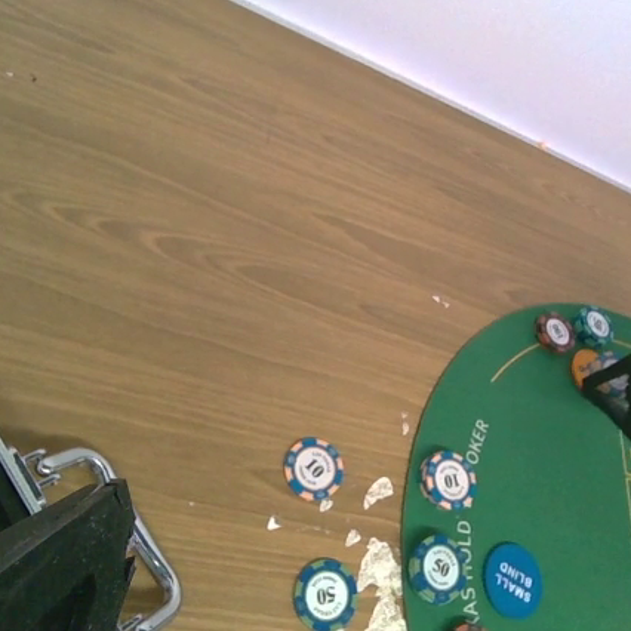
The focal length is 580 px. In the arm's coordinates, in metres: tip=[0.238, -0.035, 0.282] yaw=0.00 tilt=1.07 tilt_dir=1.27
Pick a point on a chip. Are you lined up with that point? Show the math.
Chip: at (313, 461)
Spot straight below the gripper: (158, 614)
Gap right in the image ≈ 0.081 m
Gap up in the image ≈ 0.093 m
Image right, in the arm's axes = (cos(yaw), sin(yaw)) = (cos(0.00), sin(0.00)) = (1.000, 0.000)
Image up, in the arm's axes = (-sin(yaw), cos(yaw)) = (0.000, 1.000)
Move = gap right × image right + gap up × image up = 0.081 × (1.000, 0.000) + 0.093 × (0.000, 1.000) = (0.081, 0.093) m
Goal = tip + move = (0.238, -0.035) + (0.081, 0.093) = (0.319, 0.058) m
Distance to move = √(0.081² + 0.093²) = 0.123 m
Lined up (within 0.02 m)? 0.123 ≥ 0.02, so no
